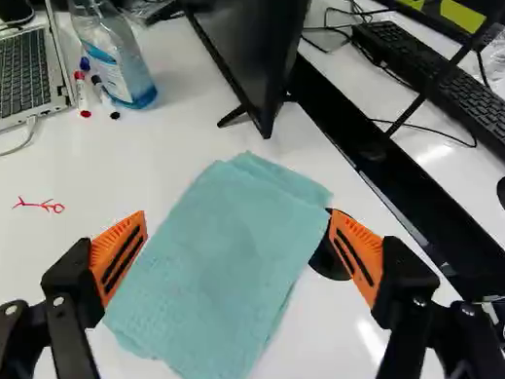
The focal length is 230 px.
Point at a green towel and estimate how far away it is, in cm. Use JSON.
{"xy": [210, 274], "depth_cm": 27.0}
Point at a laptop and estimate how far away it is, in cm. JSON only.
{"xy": [20, 69], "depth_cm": 46.4}
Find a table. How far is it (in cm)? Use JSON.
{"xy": [162, 150], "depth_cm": 37.6}
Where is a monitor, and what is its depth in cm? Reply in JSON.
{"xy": [238, 0], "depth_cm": 26.4}
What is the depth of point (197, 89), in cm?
45.0
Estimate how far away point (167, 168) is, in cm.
35.9
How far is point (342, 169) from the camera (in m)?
0.356
